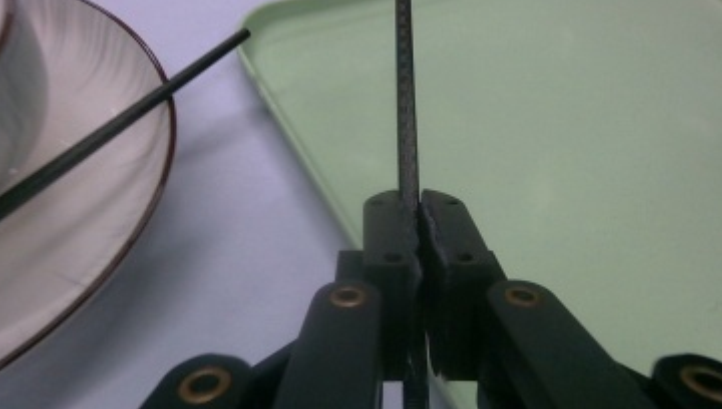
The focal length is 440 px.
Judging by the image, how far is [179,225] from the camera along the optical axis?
0.171 m

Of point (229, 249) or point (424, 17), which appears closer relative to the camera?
point (229, 249)

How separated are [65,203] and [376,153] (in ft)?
0.413

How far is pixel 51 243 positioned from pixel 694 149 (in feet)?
1.044

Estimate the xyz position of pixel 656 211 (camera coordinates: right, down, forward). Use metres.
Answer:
(0.150, 0.004, 0.216)

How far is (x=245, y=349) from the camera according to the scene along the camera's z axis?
153mm

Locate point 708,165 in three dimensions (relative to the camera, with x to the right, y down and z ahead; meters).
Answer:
(0.197, -0.022, 0.240)

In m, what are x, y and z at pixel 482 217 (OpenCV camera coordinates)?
(0.055, 0.006, 0.196)

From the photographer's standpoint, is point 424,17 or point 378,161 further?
point 424,17

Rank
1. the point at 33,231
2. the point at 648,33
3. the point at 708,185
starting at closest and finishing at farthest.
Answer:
the point at 33,231, the point at 708,185, the point at 648,33

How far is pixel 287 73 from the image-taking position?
0.218 m

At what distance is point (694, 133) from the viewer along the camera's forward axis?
25.2 centimetres

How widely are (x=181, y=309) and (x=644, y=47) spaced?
32.3cm

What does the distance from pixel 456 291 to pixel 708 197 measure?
229mm

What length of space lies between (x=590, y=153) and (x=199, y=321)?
0.205 metres

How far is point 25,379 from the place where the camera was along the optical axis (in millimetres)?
137

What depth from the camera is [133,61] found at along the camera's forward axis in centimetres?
17.4

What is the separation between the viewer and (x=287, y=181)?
19.0 centimetres

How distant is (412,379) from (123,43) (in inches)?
6.80

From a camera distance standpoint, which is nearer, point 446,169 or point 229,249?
point 229,249

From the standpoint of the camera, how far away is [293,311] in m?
0.162

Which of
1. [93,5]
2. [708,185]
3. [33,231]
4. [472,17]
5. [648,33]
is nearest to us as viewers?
[33,231]

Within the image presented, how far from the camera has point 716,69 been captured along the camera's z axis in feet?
0.956
